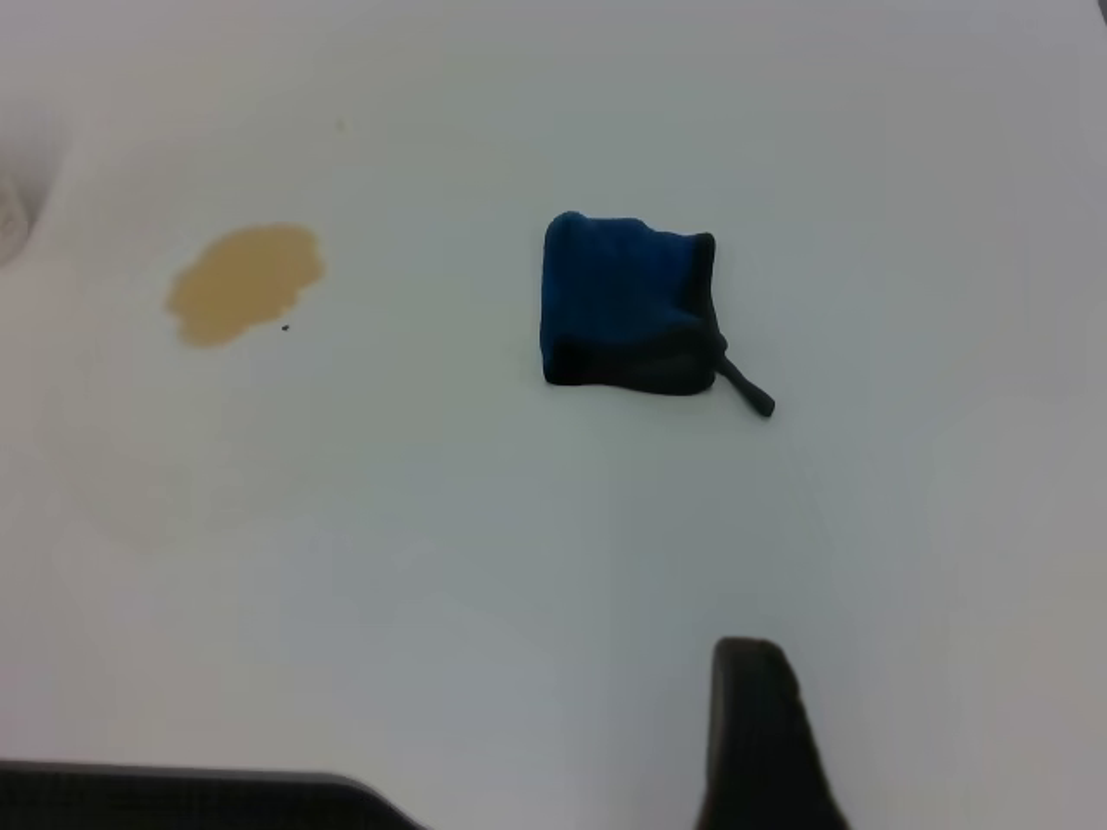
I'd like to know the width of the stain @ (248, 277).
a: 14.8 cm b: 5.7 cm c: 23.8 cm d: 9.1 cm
d
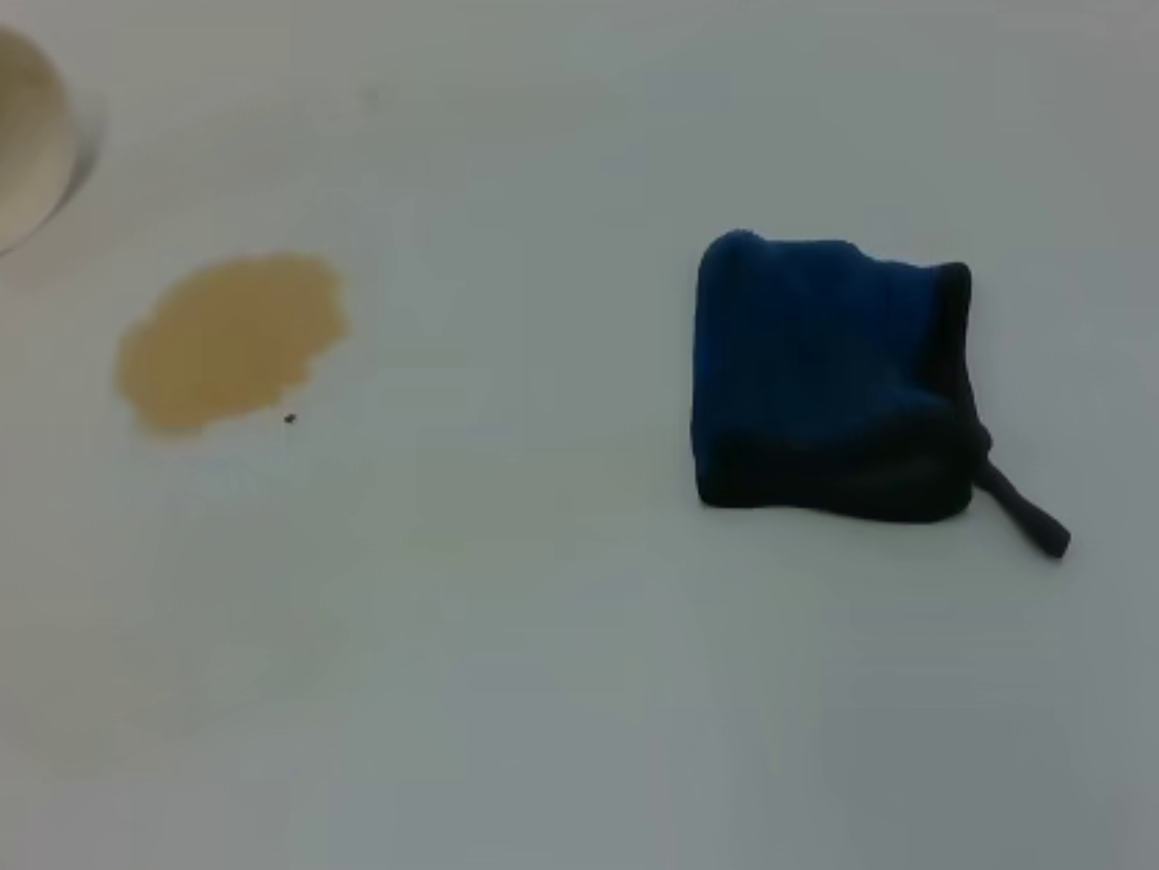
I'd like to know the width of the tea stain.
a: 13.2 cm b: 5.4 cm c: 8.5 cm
c
